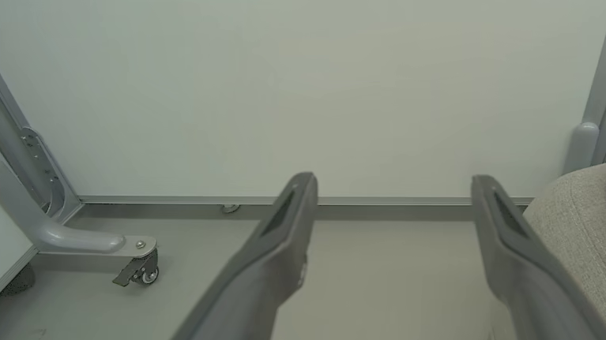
depth reading for the seat at <585, 226>: 10.8 inches
depth at point <37, 168>: 32.3 inches
point <241, 112> depth estimate: 26.4 inches
lens-to-point <428, 202> distance: 27.4 inches
depth at point <81, 1>: 24.1 inches
